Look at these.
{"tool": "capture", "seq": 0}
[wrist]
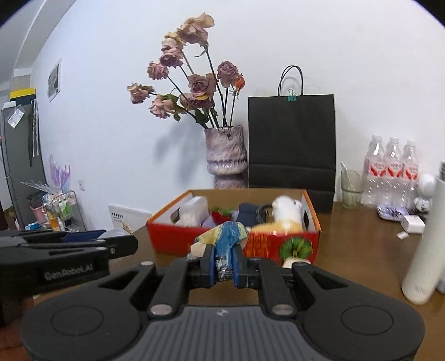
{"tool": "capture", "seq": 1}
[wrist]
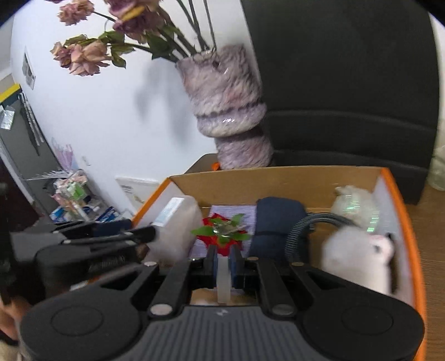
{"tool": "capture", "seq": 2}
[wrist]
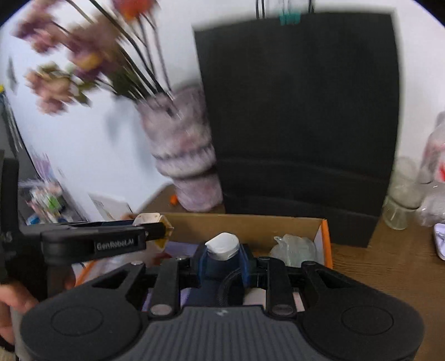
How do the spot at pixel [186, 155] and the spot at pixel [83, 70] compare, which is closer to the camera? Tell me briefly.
The spot at pixel [83, 70] is nearer the lens.
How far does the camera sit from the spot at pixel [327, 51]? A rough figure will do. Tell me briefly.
Looks like 15 centimeters.
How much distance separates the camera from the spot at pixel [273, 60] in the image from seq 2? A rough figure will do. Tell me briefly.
19 centimeters or so.
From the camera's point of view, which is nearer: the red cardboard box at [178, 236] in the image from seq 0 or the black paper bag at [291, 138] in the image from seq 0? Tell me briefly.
The red cardboard box is closer to the camera.
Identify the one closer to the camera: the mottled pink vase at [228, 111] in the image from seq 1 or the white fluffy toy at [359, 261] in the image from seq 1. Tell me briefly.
The closer one is the white fluffy toy.
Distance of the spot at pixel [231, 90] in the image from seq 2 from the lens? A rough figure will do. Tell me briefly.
That's 23 centimeters.
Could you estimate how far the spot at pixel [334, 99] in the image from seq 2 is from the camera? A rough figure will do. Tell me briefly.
Depth: 18 centimeters.
